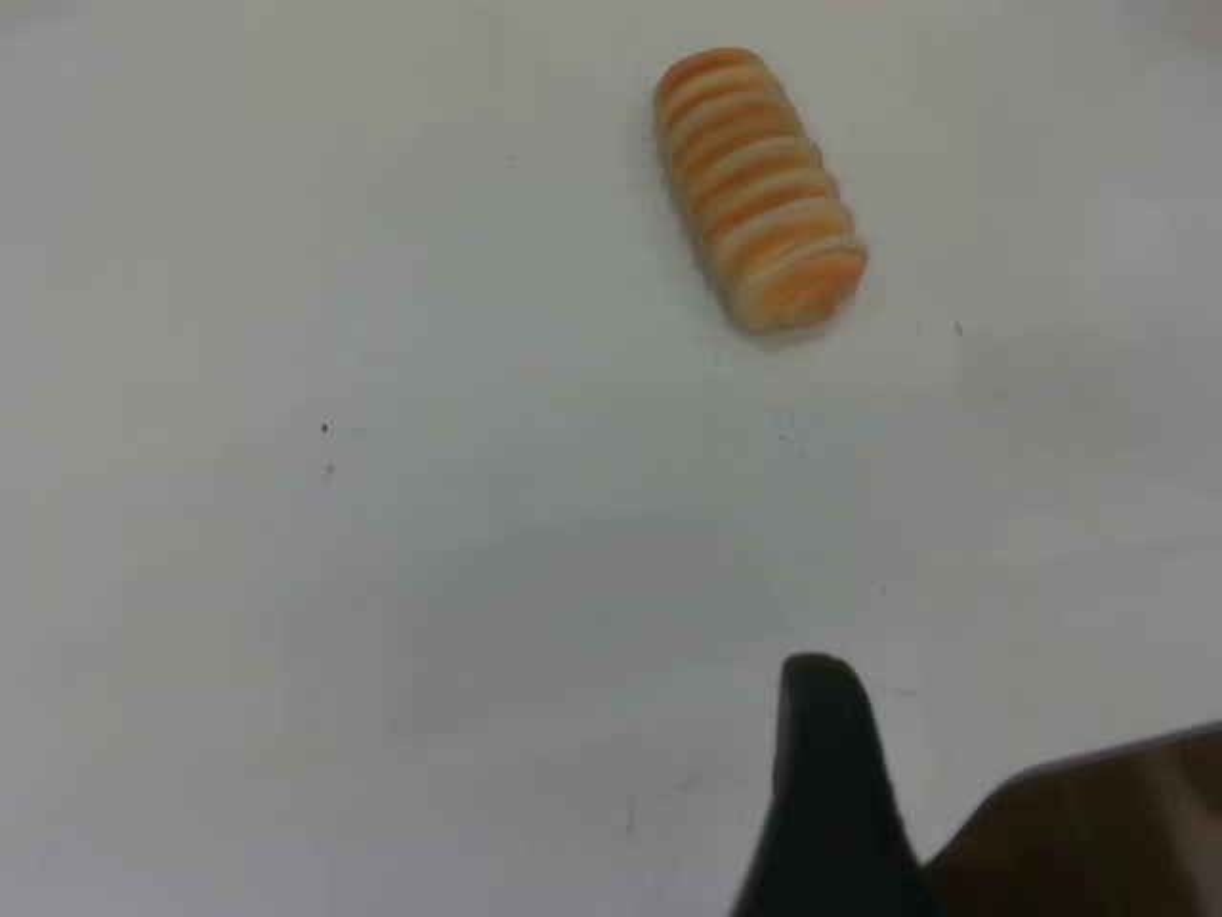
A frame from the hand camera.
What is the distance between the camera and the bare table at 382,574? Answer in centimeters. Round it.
The camera is 46 cm from the bare table at 382,574.

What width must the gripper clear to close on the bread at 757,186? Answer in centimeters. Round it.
That'd be about 6 cm.

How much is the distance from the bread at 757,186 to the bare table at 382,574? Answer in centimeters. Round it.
22 cm

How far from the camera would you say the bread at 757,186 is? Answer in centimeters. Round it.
Its depth is about 49 cm.

